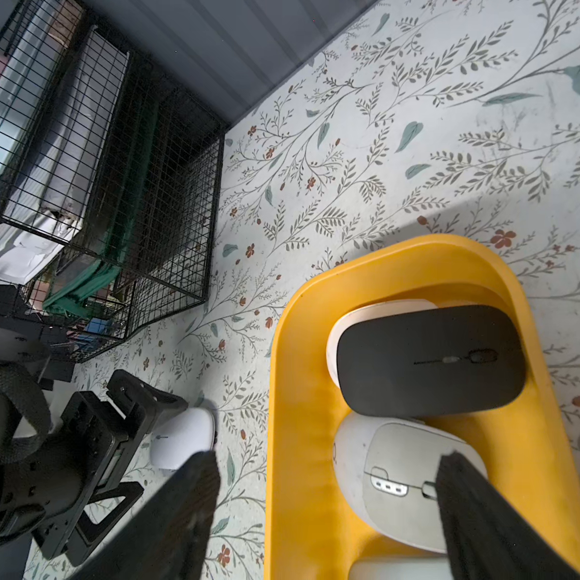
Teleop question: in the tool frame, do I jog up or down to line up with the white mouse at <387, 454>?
down
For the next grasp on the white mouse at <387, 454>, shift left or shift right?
right
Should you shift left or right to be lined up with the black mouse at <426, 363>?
right
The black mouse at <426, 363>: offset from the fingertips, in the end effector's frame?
right by 5.5 cm, down by 3.6 cm, forward by 8.9 cm
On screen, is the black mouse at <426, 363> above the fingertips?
yes
